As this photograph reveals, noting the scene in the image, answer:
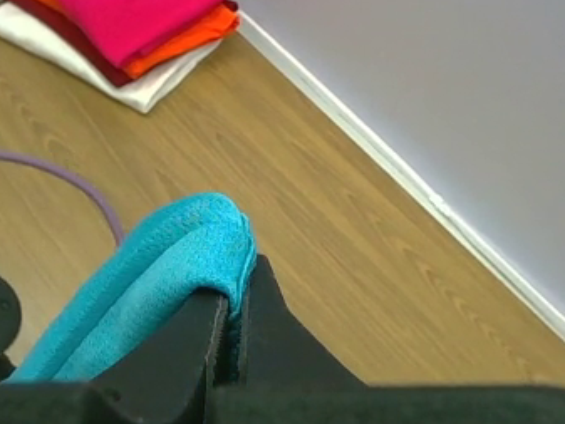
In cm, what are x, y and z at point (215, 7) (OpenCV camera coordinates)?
(-8.6, -26.4, 83.6)

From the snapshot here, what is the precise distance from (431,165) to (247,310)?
2.345ft

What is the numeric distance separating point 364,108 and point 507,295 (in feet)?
0.938

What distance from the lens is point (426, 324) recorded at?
0.705 meters

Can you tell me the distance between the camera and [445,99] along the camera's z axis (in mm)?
734

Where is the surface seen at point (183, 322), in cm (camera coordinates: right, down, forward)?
(-1.6, 1.7, 10.5)

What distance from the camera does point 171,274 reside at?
0.398 ft

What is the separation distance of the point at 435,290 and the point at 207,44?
420mm

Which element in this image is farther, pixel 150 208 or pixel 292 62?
pixel 292 62

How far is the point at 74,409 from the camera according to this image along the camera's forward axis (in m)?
0.038

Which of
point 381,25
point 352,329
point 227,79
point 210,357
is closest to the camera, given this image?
point 210,357

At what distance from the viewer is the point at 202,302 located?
114mm

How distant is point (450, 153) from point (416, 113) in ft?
0.202

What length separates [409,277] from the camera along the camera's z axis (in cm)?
73.4

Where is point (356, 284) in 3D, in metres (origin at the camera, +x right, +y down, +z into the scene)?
(0.079, 0.077, 0.718)

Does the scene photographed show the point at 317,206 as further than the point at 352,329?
Yes

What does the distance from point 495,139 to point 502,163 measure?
27 mm

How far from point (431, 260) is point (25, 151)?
47.7 cm

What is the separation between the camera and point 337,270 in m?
0.724

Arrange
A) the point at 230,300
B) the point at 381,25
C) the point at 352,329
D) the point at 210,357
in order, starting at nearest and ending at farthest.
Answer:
the point at 210,357
the point at 230,300
the point at 352,329
the point at 381,25

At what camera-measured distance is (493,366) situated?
2.266 feet

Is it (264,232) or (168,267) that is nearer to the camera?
(168,267)

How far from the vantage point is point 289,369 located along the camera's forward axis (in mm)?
85
